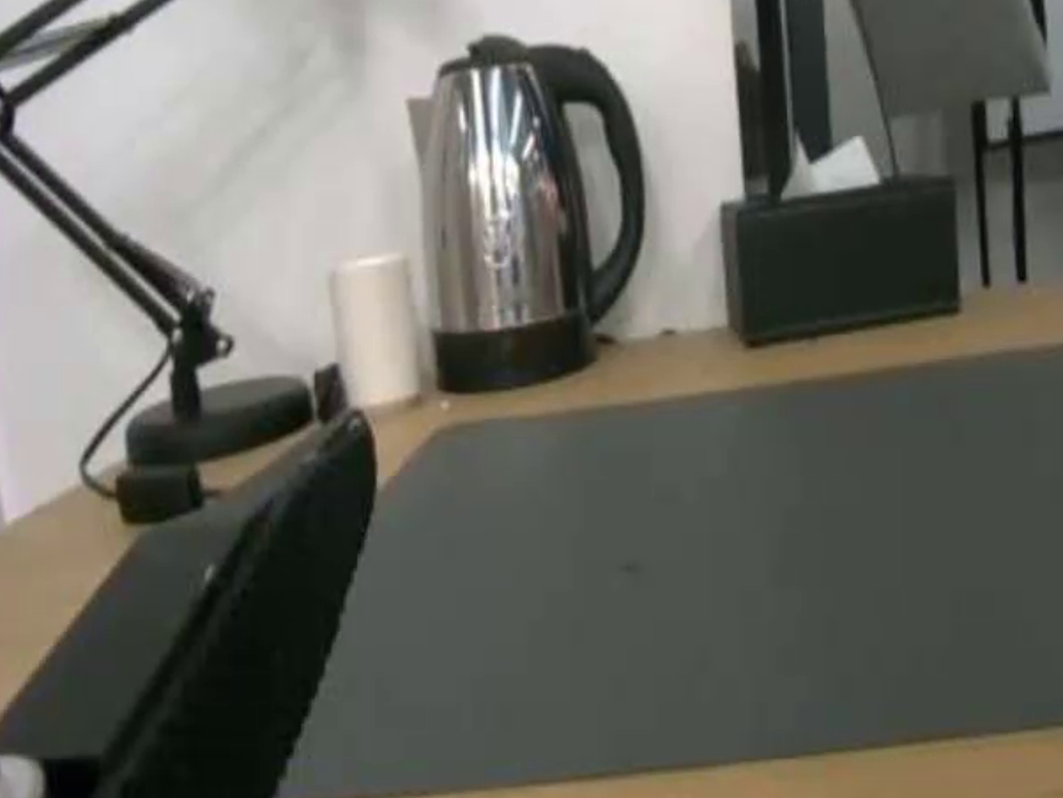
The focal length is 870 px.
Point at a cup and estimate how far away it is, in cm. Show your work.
Position in the image: (368, 287)
Opposite edges: (337, 337), (416, 327)
Size in the image = √((416 − 337)² + (337 − 327)²) = 80 px
True size ≈ 6.3 cm
Distance from the camera = focal length × true size / size in the image = 870 × 6.3 / 80 = 68.5 cm
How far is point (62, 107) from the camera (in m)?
0.869
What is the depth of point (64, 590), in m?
0.437
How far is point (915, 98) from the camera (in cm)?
203.9
